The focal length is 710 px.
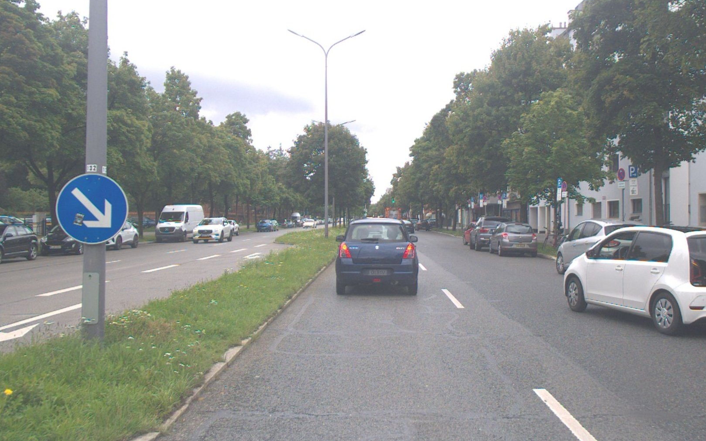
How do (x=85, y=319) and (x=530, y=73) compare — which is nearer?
(x=85, y=319)

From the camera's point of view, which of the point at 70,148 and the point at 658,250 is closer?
the point at 658,250

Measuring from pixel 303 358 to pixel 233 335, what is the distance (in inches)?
41.5

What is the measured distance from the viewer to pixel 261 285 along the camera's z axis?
42.9 ft

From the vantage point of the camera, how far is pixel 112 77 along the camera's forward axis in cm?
3895

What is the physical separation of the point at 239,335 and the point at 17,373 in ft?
9.96

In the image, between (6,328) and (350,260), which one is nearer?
(6,328)

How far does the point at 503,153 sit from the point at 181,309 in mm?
32022

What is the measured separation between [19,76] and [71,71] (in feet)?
14.2

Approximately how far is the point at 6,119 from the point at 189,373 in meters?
26.5

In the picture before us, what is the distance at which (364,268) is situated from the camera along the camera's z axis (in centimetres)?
1347

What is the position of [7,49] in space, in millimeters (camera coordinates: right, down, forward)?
(-14303, -6772, 29767)

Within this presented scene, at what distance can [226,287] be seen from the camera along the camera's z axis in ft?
41.0

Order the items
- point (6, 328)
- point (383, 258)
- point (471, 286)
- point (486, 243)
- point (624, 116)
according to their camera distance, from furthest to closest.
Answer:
point (486, 243) > point (624, 116) > point (471, 286) > point (383, 258) > point (6, 328)

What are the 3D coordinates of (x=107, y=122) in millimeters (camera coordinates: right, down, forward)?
(-12555, -4791, 36644)

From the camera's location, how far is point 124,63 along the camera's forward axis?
40.7 m

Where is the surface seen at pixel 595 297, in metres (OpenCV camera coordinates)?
(3.94, 1.20, 11.35)

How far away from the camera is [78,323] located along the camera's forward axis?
10267mm

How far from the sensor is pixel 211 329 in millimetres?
8243

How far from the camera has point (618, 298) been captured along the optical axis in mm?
10738

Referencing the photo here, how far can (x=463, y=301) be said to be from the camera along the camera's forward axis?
1361 centimetres

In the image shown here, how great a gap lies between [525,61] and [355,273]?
92.4 ft

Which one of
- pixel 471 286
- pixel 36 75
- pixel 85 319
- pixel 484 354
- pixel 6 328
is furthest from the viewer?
pixel 36 75
